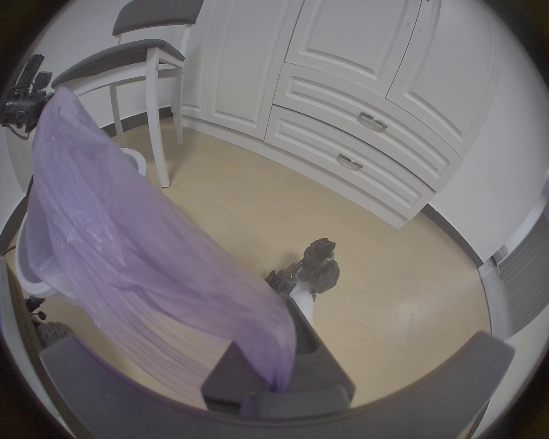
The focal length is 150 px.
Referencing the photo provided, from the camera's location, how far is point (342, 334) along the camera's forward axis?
0.271 meters

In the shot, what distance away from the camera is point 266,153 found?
72.4 cm

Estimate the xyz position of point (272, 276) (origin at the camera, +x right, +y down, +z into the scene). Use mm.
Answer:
(-5, 101, 257)

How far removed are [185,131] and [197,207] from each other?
72.0 centimetres

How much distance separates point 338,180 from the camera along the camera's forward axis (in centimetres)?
63.3

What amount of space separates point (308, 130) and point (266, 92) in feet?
0.831

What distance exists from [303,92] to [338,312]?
0.729 metres

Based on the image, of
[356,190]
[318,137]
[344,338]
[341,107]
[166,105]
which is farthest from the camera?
[166,105]

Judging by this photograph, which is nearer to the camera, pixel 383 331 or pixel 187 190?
pixel 383 331

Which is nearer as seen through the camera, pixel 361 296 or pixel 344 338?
pixel 344 338

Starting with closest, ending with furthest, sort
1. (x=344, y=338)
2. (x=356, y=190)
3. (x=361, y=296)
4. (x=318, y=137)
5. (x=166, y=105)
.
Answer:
(x=344, y=338), (x=361, y=296), (x=318, y=137), (x=356, y=190), (x=166, y=105)

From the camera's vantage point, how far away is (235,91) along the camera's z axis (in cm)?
55.4

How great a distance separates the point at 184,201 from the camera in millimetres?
417

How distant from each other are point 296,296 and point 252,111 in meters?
0.745

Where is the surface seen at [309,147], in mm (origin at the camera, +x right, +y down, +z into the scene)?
(152, -315, 596)

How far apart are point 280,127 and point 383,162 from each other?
1.494ft

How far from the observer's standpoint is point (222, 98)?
601 millimetres

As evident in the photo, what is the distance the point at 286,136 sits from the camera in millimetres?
609

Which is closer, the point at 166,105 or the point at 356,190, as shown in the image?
the point at 356,190

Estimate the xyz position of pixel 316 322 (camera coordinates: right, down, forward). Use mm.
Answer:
(93, 228, 283)

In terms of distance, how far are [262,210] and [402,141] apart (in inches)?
22.53

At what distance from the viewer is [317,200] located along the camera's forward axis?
1.936 ft

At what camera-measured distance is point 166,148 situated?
1.979ft
